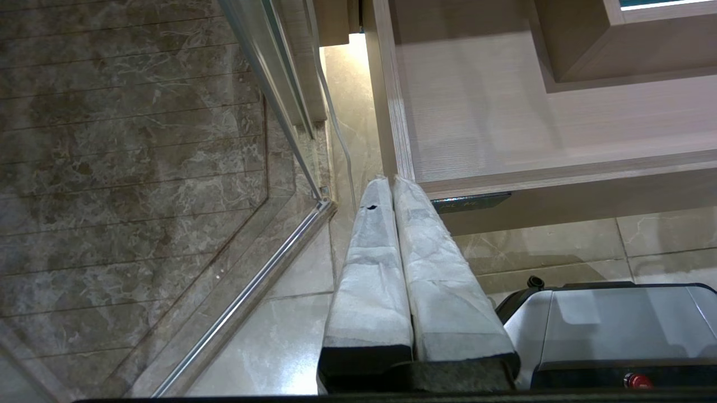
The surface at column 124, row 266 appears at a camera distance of 0.69 m.
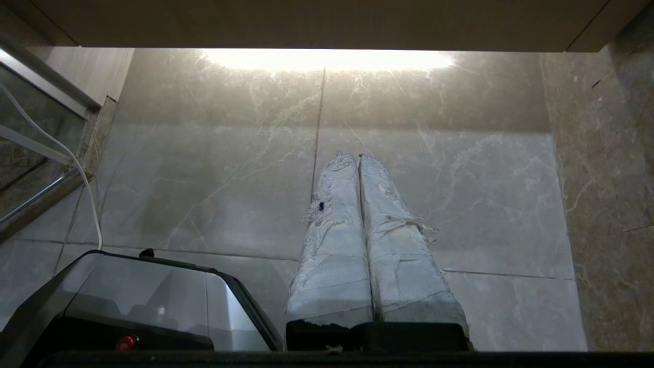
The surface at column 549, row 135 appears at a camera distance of 0.78 m.
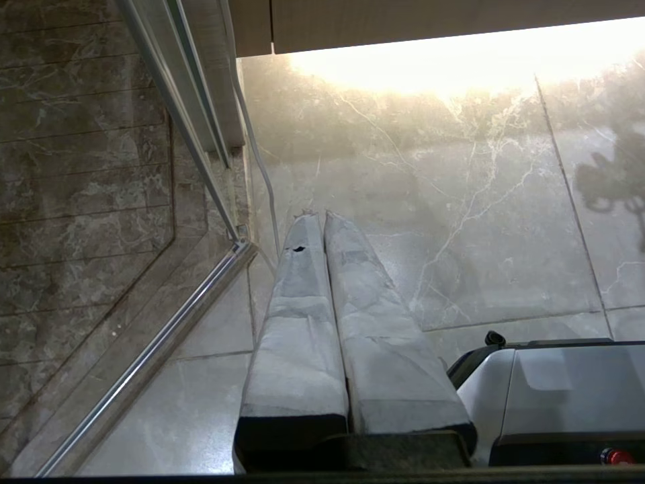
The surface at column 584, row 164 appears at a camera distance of 0.83 m.
